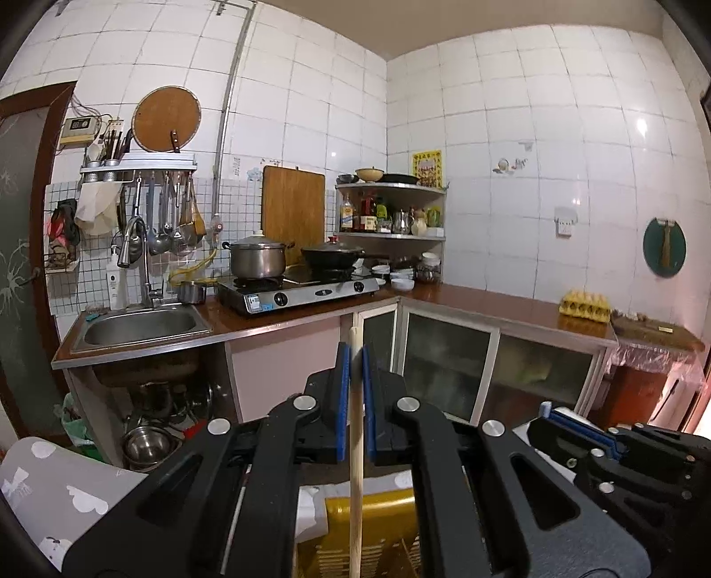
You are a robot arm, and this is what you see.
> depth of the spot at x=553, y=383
~0.924 m
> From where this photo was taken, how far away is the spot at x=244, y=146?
~1.253 m
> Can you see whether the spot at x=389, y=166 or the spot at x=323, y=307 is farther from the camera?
the spot at x=389, y=166
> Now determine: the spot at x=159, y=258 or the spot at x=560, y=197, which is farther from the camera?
the spot at x=560, y=197
